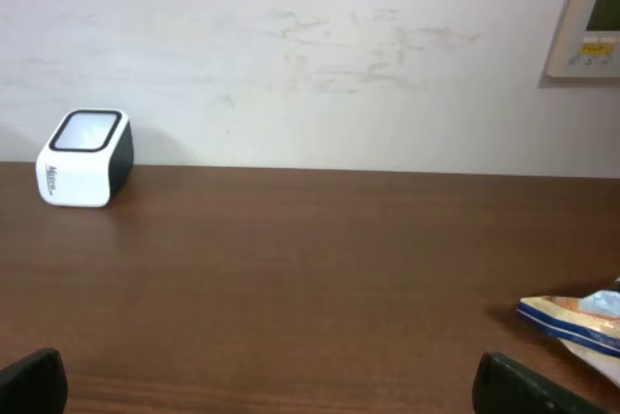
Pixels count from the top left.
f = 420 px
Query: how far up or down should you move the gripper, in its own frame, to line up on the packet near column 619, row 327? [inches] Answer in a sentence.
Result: The up/down move of the end effector in its own frame that lines it up with the packet near column 619, row 327 is 4.7 in down.
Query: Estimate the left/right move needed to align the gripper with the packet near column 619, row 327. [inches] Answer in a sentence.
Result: Relative to the jaws, the side-to-side position of the packet near column 619, row 327 is 9.6 in right.
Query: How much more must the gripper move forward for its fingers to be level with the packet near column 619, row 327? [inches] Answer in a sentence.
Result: Moving straight along its axis, the tool tip reaches the level of the packet near column 619, row 327 after 6.5 in.
